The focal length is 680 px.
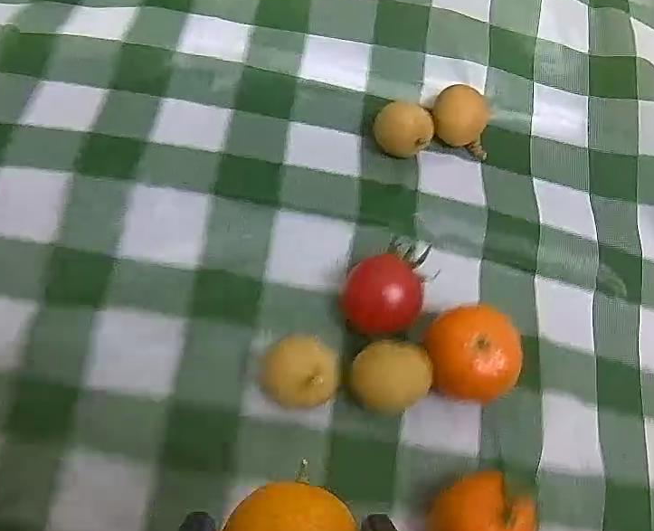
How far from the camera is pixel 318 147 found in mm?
307

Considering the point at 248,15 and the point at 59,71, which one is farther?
the point at 248,15

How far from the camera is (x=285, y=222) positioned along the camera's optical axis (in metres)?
0.283

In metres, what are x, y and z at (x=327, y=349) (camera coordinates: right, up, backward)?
(0.000, -0.030, -0.244)

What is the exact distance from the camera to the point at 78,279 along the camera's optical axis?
0.830 feet

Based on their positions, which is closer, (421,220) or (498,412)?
(498,412)

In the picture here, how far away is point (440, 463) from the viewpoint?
0.247 metres

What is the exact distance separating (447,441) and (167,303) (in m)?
0.122

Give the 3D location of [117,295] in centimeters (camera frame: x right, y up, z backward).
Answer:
(-8.2, -1.0, -25.3)

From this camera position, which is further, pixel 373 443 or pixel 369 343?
pixel 369 343

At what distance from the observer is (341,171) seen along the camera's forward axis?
30.2cm

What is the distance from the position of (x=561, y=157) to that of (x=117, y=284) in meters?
0.230

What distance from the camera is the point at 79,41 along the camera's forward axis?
0.308m

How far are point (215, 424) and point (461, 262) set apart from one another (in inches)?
5.07

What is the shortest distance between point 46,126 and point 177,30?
8.5cm

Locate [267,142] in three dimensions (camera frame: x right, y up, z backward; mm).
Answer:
(-27, 56, -302)

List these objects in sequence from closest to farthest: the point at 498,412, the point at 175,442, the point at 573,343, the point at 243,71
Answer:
the point at 175,442 < the point at 498,412 < the point at 573,343 < the point at 243,71

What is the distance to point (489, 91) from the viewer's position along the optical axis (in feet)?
1.106

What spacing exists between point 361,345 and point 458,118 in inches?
4.82

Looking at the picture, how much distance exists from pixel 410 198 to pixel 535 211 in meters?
0.065

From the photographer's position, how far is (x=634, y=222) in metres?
0.326

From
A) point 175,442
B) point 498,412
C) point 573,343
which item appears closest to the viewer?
point 175,442

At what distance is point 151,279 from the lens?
0.851 feet
